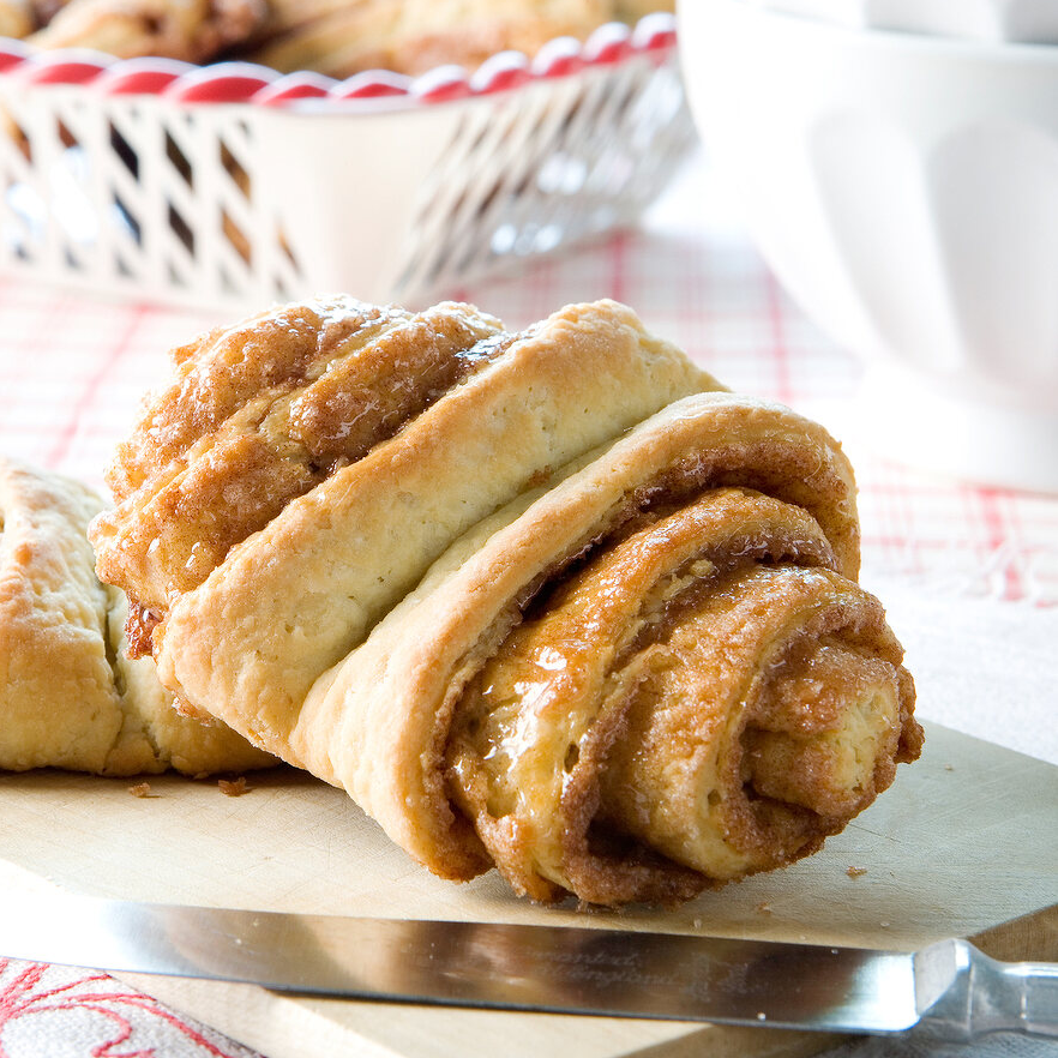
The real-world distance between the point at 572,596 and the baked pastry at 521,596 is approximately six millimetres.
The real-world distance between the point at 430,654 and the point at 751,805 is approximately forty-three millimetres.
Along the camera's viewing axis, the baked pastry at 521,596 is three hundred forty-six millimetres out.
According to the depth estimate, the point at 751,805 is three hundred thirty-eight millimetres from the camera.
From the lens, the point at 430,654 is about three hundred thirty-eight millimetres away.
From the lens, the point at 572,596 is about three hundred forty-four millimetres away.
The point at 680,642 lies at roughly three hundred thirty-seven millimetres from the camera.
